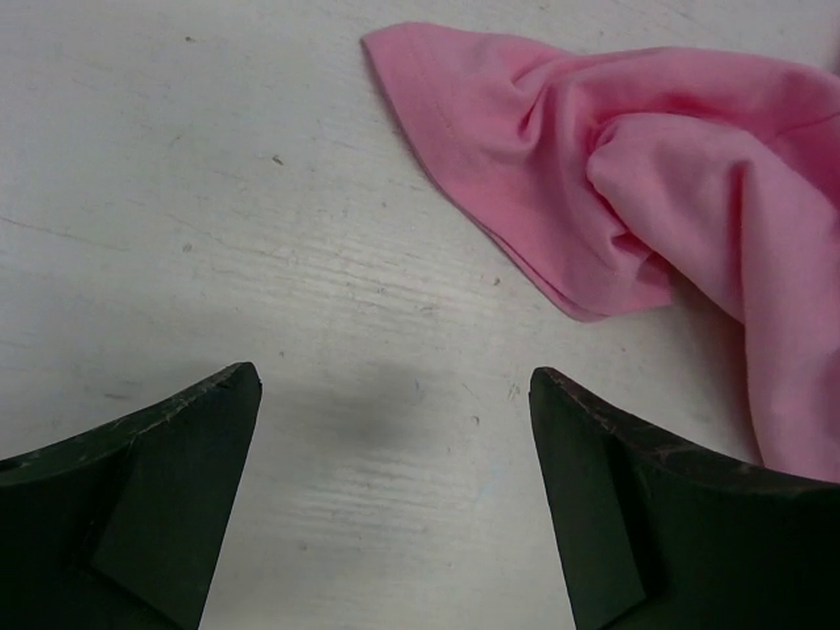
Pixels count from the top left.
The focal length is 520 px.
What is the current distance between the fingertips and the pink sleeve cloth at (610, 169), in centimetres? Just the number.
10.6
